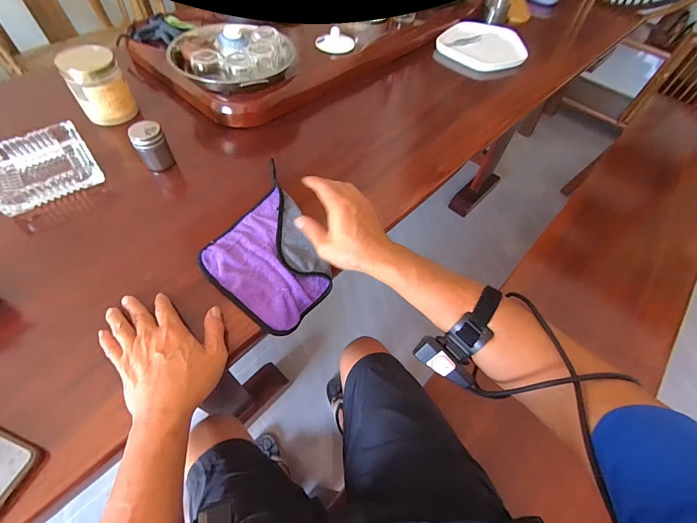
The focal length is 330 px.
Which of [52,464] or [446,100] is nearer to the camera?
[52,464]

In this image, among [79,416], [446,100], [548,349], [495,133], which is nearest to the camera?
[548,349]

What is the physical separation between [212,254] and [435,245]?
1.094 meters

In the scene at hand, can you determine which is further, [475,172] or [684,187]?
[475,172]

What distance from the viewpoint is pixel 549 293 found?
89.5cm

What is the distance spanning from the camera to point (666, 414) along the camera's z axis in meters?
0.261

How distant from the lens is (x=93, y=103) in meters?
0.616

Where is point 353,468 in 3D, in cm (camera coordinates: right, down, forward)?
(0.8, 33.1, 52.7)

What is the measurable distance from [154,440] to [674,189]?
1.540 m

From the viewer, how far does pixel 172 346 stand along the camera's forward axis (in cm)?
36.6

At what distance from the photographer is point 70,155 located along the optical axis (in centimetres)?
59.2

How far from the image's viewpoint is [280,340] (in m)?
1.141

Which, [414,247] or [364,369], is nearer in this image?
[364,369]

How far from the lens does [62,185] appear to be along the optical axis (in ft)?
1.745

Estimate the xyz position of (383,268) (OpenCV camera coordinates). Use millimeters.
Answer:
(42, 9, 397)

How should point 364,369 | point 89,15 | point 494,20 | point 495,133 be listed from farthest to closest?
point 89,15 → point 494,20 → point 495,133 → point 364,369

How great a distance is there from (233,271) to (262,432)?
0.741m

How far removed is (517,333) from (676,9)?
2151 millimetres

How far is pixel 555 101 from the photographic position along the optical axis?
1986 mm

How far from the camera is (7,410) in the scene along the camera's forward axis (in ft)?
1.263

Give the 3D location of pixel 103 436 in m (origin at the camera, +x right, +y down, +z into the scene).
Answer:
(-0.266, 0.191, 0.359)

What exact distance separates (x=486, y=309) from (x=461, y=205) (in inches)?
51.34

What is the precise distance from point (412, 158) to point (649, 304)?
2.345 ft
